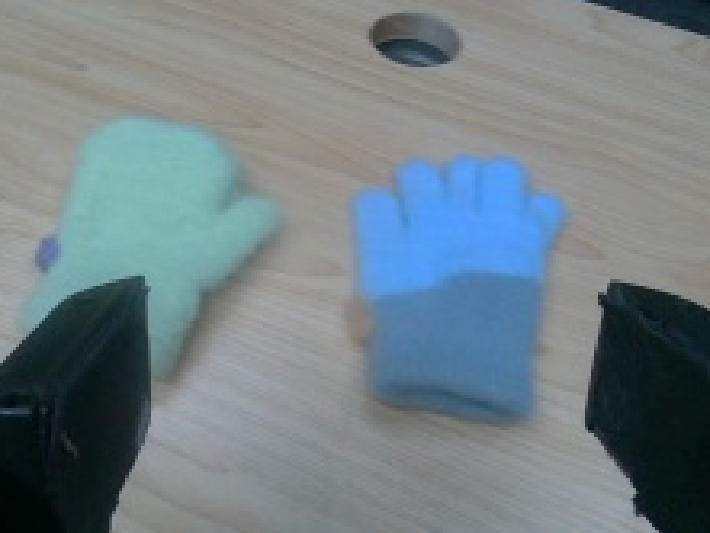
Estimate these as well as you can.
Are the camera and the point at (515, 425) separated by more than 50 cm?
No
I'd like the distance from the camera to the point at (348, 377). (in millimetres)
The point at (348, 377) sits about 253 mm away.
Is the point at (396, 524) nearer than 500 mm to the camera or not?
Yes
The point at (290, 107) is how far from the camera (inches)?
I'd say 13.4 in.
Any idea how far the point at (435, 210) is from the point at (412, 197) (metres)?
Straight line: 0.012 m.
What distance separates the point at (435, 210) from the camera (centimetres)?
Estimated at 29.6 cm.
